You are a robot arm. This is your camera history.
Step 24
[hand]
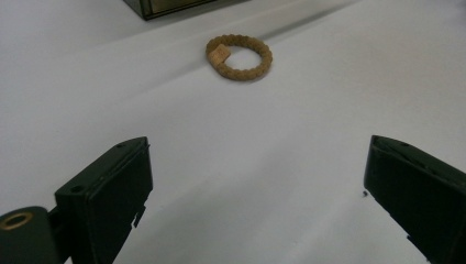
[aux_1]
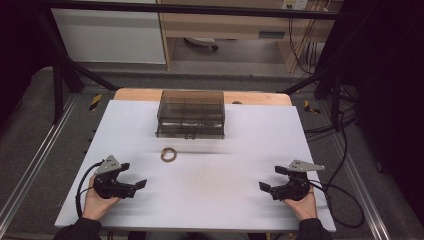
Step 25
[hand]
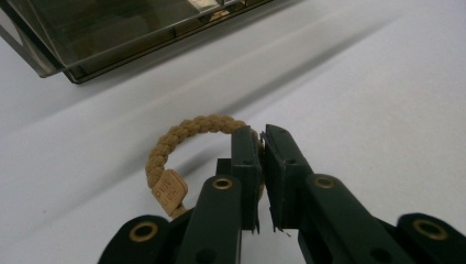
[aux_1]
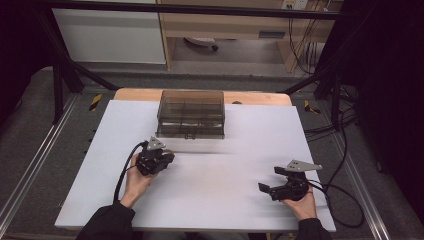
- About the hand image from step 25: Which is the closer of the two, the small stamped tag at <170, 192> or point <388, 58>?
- The small stamped tag at <170, 192> sits closer.
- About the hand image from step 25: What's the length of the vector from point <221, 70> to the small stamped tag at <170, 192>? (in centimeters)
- That's roughly 11.8 centimeters.
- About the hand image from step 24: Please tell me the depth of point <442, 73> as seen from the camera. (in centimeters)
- Point <442, 73> sits about 23.0 centimeters away.
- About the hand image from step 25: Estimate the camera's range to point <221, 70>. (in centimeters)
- That's 18.5 centimeters.
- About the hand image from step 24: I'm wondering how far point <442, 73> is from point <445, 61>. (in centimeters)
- I'd say 2.3 centimeters.
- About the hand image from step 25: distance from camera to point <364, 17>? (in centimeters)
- Roughly 22.5 centimeters from the viewpoint.
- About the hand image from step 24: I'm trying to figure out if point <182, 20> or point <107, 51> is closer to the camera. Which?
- Point <107, 51>, I think.
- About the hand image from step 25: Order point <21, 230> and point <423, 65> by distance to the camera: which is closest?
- Looks like point <21, 230>.
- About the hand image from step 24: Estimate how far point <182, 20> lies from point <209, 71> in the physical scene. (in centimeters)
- Estimated: 8.0 centimeters.
